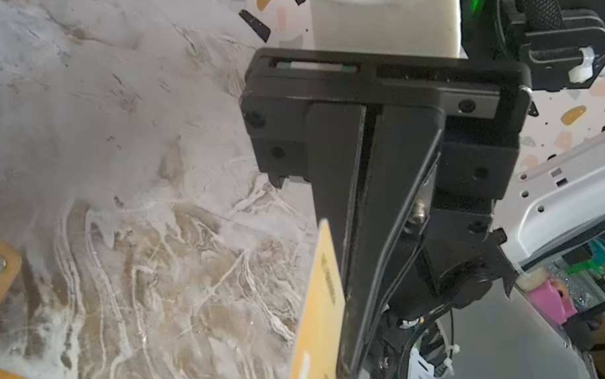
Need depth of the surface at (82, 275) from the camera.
29.4 cm

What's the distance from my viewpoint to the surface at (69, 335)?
26.8 cm

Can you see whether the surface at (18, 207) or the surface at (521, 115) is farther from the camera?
the surface at (18, 207)

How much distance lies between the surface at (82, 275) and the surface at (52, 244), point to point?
2.6 cm

